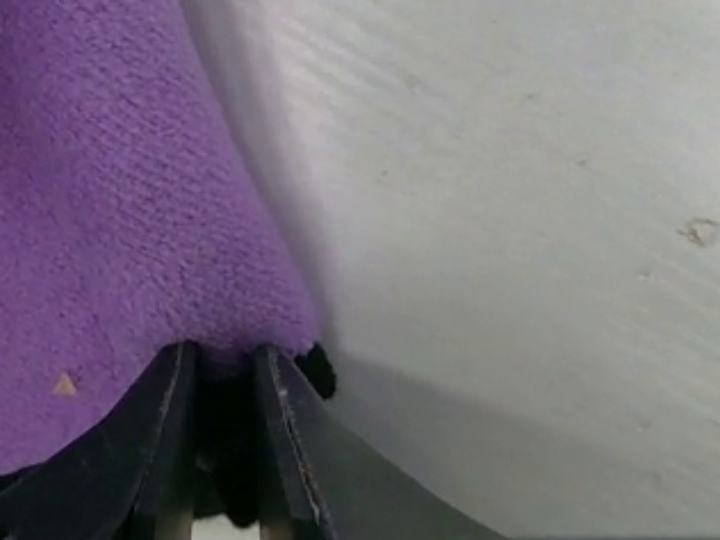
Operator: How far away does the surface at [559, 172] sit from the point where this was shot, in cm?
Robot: 13.5
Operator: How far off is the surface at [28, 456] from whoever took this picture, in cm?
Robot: 15.7
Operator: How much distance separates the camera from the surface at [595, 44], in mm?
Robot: 128
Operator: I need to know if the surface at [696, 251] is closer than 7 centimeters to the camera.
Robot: no
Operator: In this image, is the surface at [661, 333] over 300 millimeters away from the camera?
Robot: no
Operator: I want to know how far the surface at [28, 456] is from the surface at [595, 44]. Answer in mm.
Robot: 117
